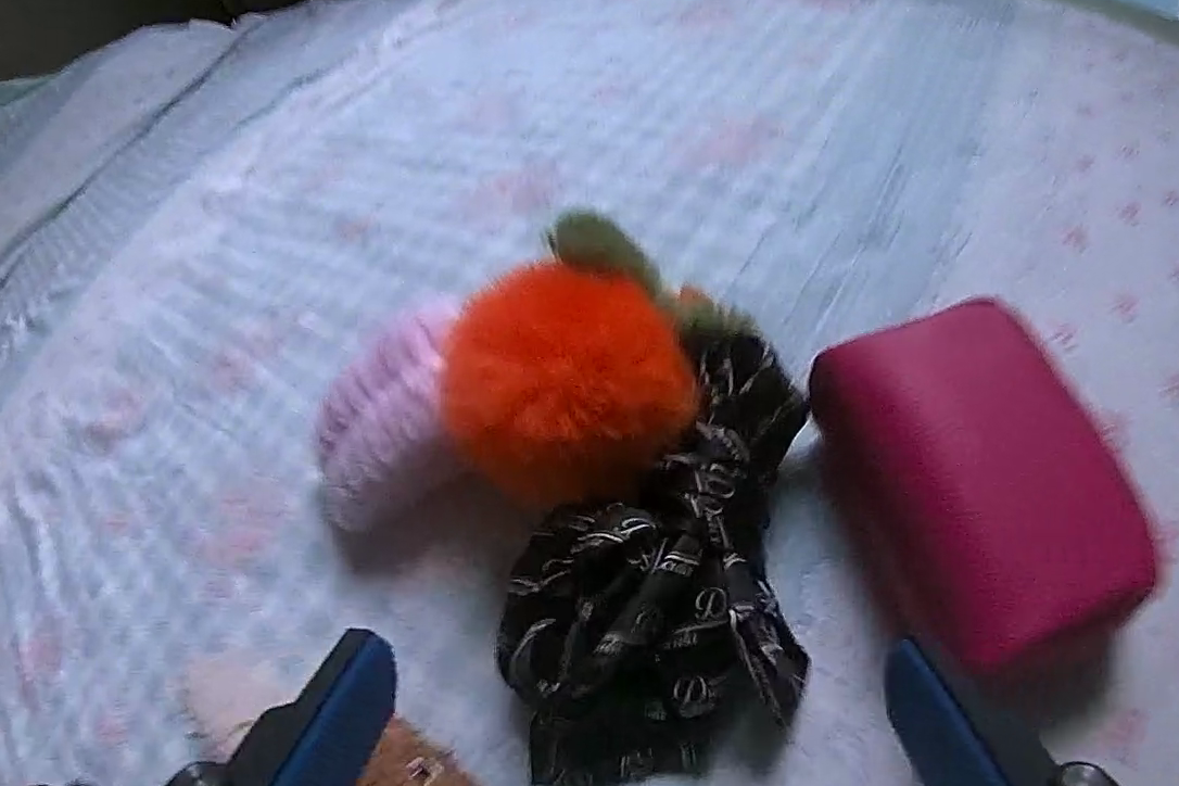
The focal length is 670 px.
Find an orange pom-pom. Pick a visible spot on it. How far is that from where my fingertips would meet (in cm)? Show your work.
Where the fingertips would meet: at (639, 642), depth: about 12.9 cm
Orange pom-pom: at (565, 378), depth: about 16.4 cm
Forward = object depth - fingertip depth = 16.4 - 12.9 = 3.5 cm
Right of the fingertips: about -1.8 cm
Down from the fingertips: about -5.6 cm
Distance = sqrt(forward^2 + right^2 + down^2) = sqrt(3.5^2 + (-1.8)^2 + (-5.6)^2) = 6.8 cm
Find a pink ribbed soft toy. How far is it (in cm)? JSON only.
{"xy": [383, 446], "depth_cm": 19.6}
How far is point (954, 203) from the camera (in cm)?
23.9
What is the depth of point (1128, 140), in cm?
24.1
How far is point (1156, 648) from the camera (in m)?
0.138
